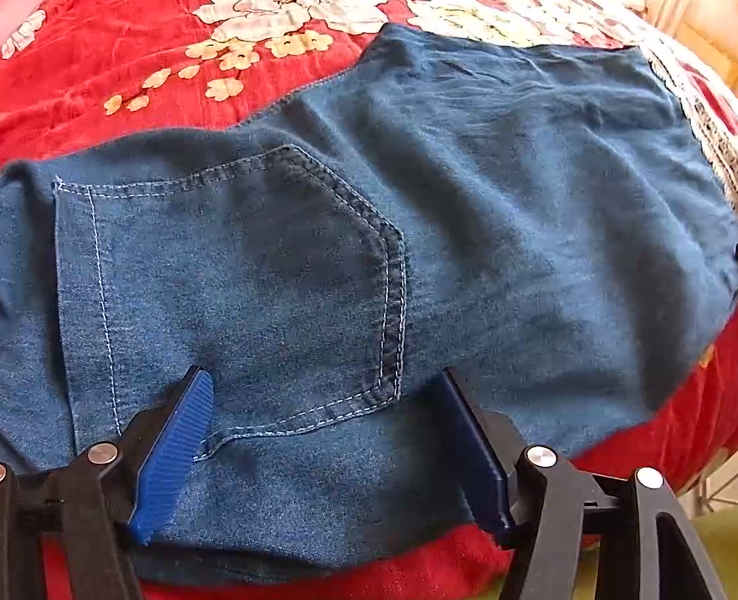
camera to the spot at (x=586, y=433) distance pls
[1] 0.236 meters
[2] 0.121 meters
[2]
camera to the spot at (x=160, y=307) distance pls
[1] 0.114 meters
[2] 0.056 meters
[1]
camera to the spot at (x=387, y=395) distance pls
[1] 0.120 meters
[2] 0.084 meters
[1]
